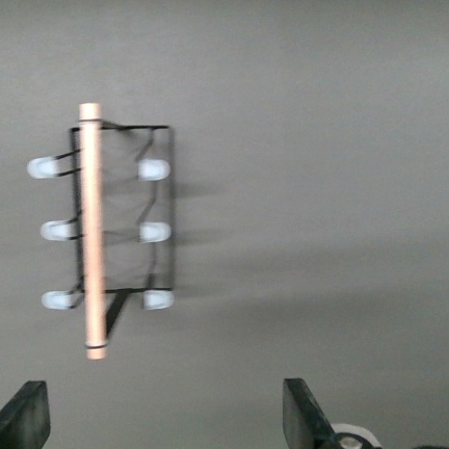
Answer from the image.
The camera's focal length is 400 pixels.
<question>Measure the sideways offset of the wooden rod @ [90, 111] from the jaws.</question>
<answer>3.2 inches left</answer>
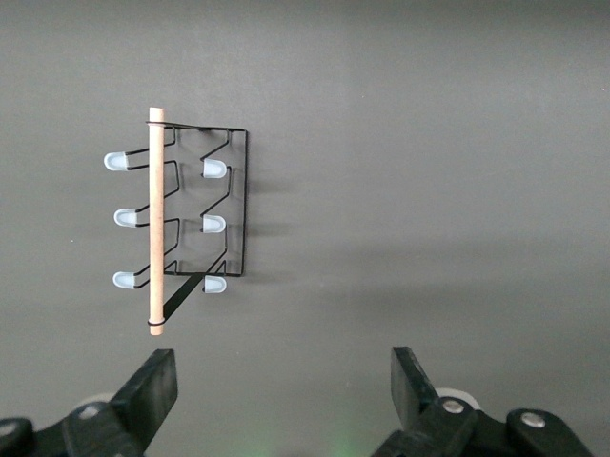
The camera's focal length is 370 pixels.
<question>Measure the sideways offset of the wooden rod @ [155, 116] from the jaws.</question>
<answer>5.7 inches left</answer>
